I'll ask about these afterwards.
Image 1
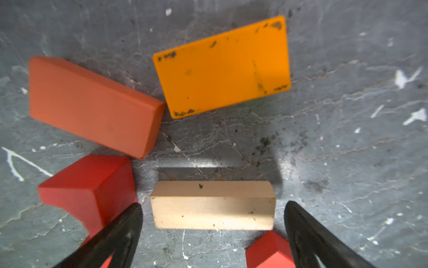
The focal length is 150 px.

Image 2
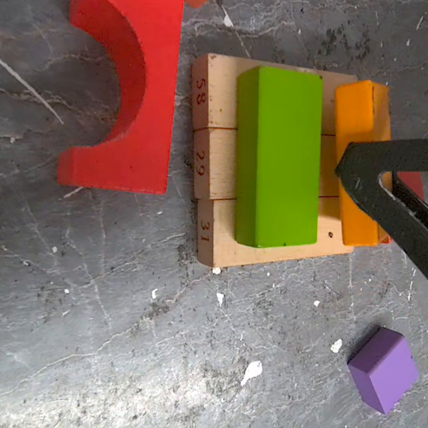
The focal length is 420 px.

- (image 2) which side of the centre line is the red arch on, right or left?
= left
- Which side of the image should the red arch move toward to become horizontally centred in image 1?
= right
